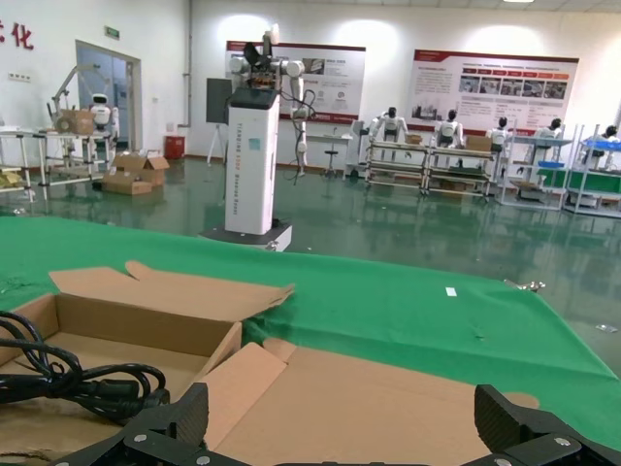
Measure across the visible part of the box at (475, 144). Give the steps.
Real span ≈ 36.6 cm
Edges: (466, 144), (491, 144)
Span in the image = 491 - 466 = 25 px
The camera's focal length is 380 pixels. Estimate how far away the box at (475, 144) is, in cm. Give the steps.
Depth = focal length × real span / span in the image = 380 × 36.6 / 25 = 556.3 cm
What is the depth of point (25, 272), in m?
0.643
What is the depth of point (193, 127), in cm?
702.3
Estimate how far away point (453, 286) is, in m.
0.720
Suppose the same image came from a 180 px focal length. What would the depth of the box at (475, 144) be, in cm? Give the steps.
Depth = focal length × real span / span in the image = 180 × 36.6 / 25 = 263.5 cm
